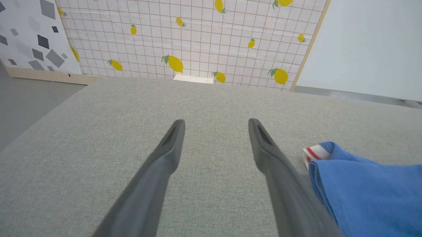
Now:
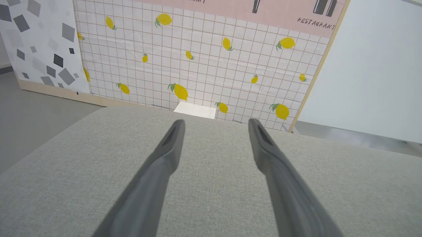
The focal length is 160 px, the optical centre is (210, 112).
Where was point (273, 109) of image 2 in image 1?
[272, 74]
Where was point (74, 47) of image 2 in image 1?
[57, 25]
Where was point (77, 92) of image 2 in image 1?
[69, 74]
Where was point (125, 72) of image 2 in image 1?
[115, 47]
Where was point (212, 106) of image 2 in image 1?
[209, 76]
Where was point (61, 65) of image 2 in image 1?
[47, 47]
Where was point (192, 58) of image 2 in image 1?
[184, 24]
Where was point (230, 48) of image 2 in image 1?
[224, 10]
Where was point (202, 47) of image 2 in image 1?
[193, 11]
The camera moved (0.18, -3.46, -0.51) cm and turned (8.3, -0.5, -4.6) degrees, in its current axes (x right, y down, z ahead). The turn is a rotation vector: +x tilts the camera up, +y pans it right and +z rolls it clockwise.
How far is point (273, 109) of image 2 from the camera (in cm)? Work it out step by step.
Match in image 1: (272, 74)
Lens distortion: small
Corrected for the turn = (272, 74) rotated by (-8.3, 0.5, 4.6) degrees = (274, 103)
Parallax in y = 103 − 109 = -6 px, too small to triangulate
Depth ≈ 91.0 cm
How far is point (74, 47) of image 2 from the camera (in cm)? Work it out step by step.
Match in image 1: (57, 25)
Lens distortion: too large to triangulate
Depth ≈ 85.8 cm
